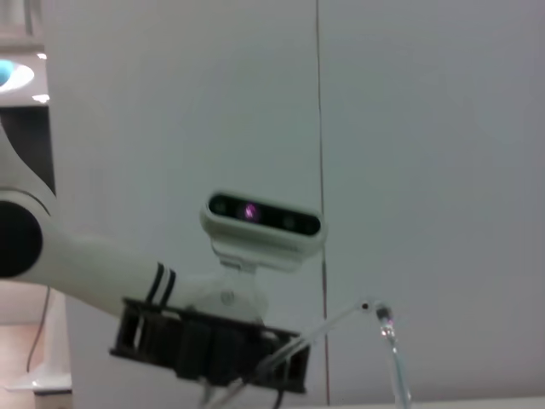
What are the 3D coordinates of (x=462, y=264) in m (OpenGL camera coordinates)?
(0.302, -0.096, -0.851)

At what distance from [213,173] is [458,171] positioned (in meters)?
0.394

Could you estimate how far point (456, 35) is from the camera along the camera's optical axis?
2.660 ft

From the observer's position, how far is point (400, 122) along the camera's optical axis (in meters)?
0.824

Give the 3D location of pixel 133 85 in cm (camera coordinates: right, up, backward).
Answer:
(-22.4, 18.5, -79.9)

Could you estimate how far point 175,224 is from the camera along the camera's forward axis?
826 millimetres

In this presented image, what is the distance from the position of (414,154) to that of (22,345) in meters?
2.430

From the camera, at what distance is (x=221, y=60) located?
80.3cm

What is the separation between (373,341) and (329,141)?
338 millimetres

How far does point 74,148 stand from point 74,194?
0.072m

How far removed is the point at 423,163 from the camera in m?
0.832

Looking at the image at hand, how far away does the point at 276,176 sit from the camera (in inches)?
32.47

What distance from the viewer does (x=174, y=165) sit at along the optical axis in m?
0.816

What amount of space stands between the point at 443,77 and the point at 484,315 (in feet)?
1.299

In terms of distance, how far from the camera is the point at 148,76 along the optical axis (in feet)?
2.622

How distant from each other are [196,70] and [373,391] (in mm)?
594

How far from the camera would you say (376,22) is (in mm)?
805

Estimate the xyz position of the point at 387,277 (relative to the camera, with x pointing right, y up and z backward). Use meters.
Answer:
(0.180, -0.117, -0.848)
